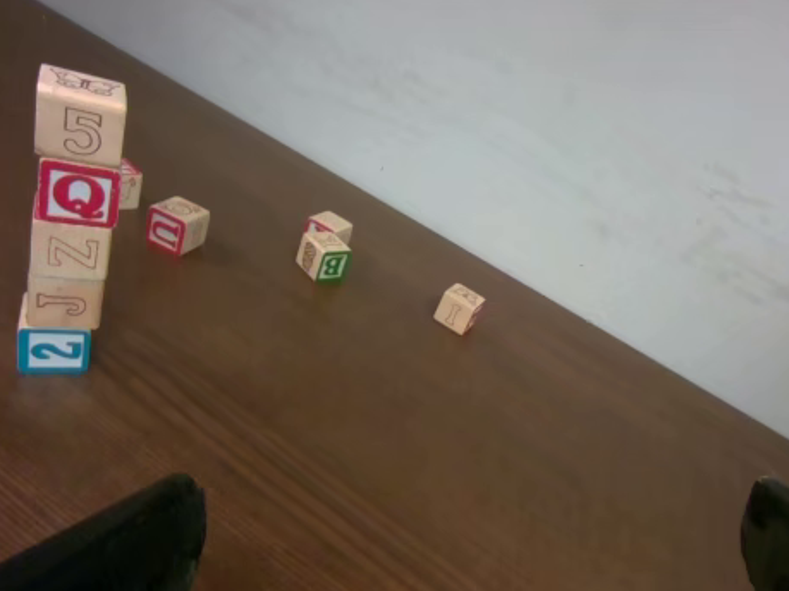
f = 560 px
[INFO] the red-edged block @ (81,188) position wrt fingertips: 17 cm to the left, 1 cm up, 17 cm forward
